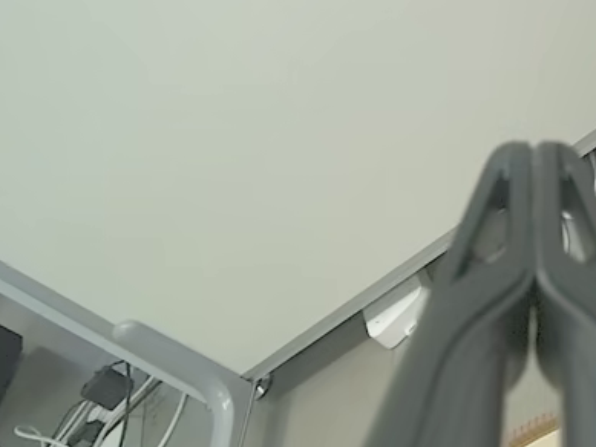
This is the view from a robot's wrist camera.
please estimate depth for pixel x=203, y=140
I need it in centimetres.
Its depth is about 81.0 cm.

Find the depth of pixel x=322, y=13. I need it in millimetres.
Approximately 695 mm.

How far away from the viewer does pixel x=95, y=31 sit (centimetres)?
Around 74.3 cm.

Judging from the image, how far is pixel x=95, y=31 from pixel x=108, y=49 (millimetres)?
20 mm

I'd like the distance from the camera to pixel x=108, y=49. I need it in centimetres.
Somewhere near 75.5 cm.

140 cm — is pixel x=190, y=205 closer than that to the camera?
yes

